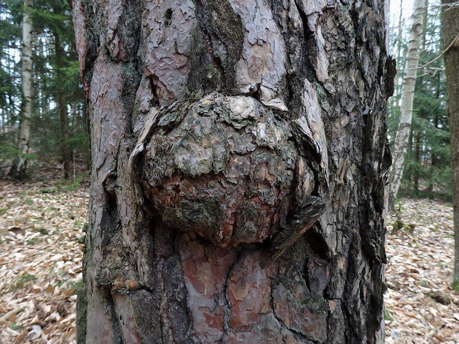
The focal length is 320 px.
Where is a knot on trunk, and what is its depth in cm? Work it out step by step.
Pixel: (227, 171)
Opposite edges: (145, 135), (319, 213)
Span in the image = √((319 - 145)² + (213 - 135)²) = 191 px
Actual span ≈ 25.0 cm
Distance = focal length · actual span / span in the image = 320 · 25.0 / 191 = 41.9 cm
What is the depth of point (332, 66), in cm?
46.1
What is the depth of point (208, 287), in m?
0.442
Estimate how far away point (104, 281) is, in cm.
45.2
